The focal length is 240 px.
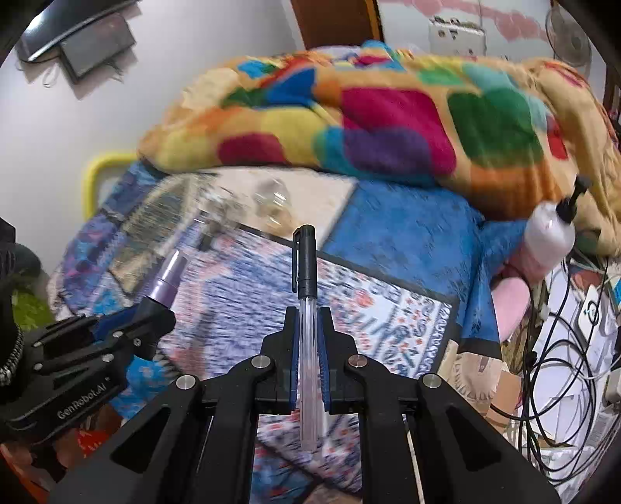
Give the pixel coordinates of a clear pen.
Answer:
[306,294]

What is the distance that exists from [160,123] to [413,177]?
2.332 feet

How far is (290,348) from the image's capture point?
8.9cm

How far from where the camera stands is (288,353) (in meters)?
0.086

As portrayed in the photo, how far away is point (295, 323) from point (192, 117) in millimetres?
586

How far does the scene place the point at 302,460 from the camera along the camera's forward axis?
5.18 inches

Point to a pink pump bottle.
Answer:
[549,228]

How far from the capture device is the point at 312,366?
0.105 metres

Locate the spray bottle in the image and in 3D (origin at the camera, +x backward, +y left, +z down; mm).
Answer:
(169, 279), at (-158, 100, 17)

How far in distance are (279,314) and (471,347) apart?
0.178 meters

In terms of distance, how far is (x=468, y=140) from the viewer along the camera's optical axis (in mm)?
227

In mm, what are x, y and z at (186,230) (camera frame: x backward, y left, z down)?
(-304, 162, -35)

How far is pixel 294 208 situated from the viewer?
0.268m

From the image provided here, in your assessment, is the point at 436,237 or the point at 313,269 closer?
the point at 313,269

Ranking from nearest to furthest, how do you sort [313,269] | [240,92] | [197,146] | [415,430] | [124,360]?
[415,430] → [124,360] → [313,269] → [197,146] → [240,92]

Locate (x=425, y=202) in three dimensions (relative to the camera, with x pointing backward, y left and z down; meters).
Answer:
(-0.226, -0.129, -0.057)

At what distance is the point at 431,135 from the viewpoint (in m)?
0.239

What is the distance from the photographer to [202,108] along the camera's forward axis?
483mm

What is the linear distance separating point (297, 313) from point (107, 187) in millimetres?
1345

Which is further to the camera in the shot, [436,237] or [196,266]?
[196,266]
